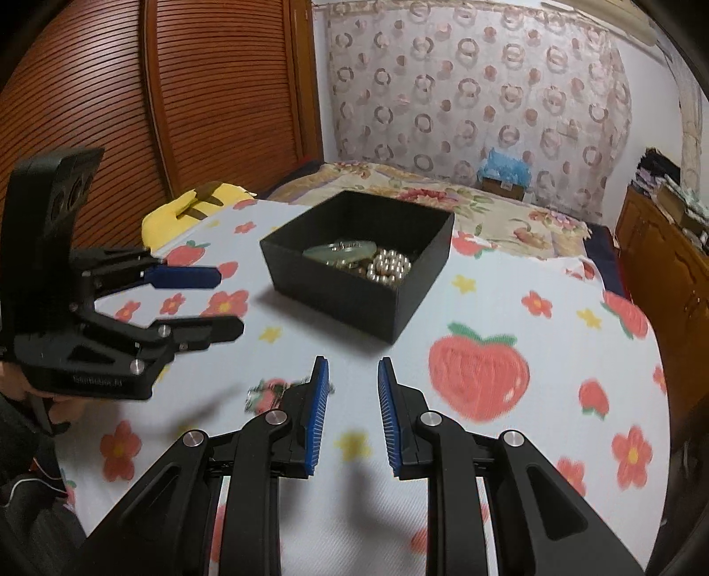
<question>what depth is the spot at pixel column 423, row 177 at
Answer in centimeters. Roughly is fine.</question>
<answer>about 127 centimetres</answer>
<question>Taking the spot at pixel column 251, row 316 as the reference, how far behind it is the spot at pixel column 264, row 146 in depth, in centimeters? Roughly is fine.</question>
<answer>about 80 centimetres</answer>
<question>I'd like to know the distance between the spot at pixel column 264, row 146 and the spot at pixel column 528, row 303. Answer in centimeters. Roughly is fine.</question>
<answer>about 120 centimetres</answer>
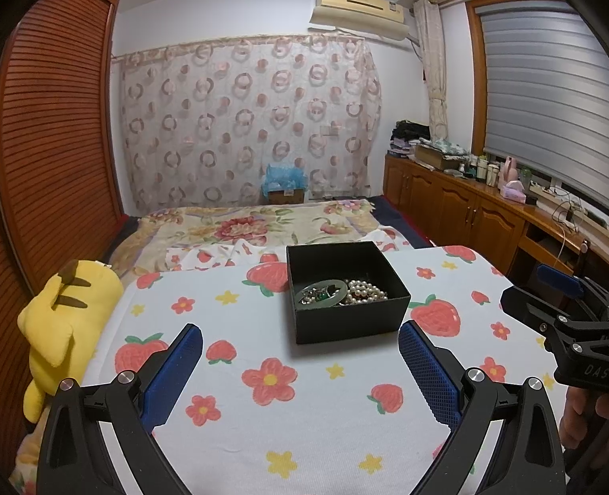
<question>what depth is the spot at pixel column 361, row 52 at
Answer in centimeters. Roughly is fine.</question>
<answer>about 164 centimetres</answer>
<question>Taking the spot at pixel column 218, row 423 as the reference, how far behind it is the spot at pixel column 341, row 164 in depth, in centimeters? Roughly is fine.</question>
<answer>about 194 centimetres</answer>
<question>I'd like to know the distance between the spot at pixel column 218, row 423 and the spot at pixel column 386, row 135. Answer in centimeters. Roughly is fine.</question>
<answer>about 244 centimetres</answer>
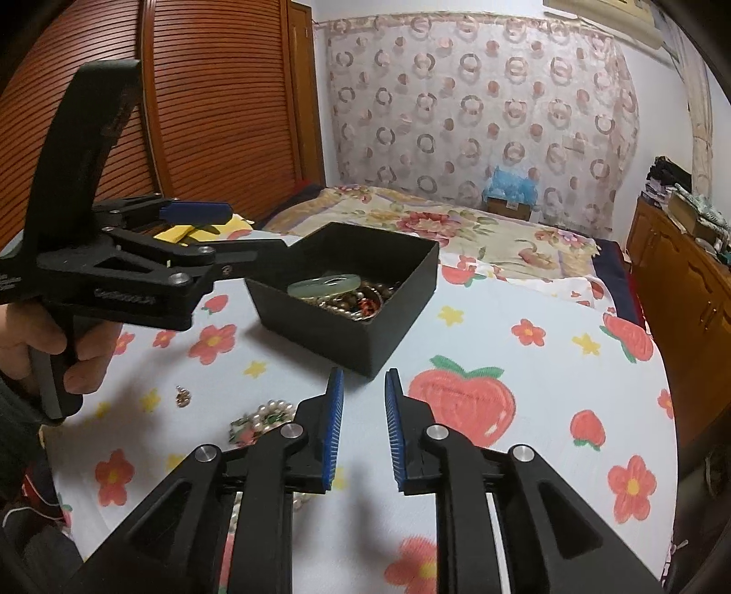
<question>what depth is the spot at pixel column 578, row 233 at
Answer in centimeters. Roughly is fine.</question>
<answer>about 148 centimetres</answer>
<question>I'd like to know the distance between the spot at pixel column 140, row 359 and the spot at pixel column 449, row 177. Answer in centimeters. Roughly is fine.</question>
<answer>about 208 centimetres</answer>
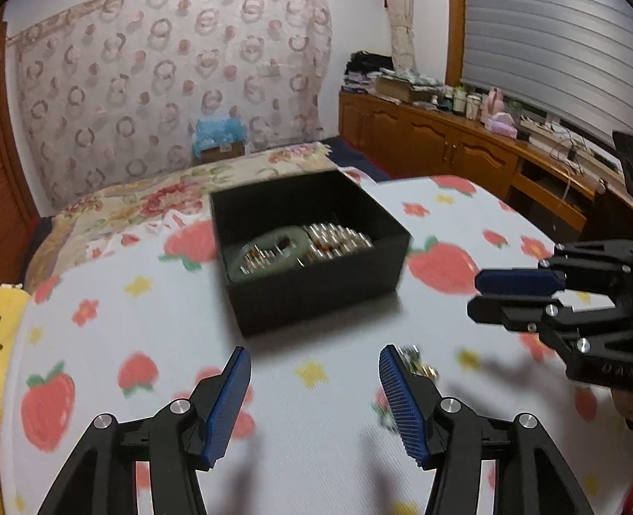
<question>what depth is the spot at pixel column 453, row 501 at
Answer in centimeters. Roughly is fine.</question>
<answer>about 4 centimetres</answer>
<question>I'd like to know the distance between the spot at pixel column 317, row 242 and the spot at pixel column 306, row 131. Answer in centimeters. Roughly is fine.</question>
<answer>about 204 centimetres</answer>
